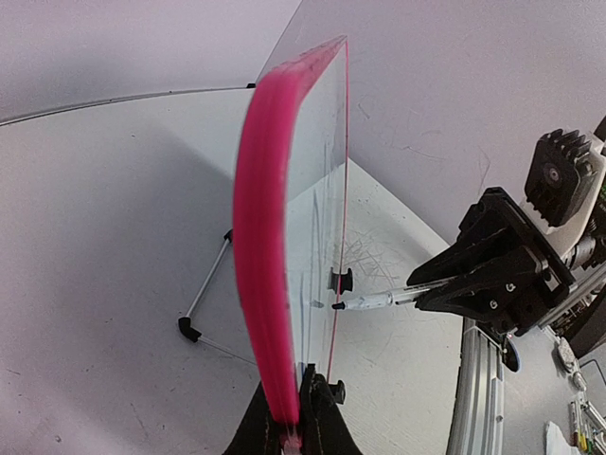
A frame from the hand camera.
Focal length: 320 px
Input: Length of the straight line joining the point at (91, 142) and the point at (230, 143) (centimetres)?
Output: 24.2 centimetres
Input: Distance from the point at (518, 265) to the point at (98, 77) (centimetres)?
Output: 60.1 centimetres
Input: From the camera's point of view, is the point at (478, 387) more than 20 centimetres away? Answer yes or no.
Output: yes
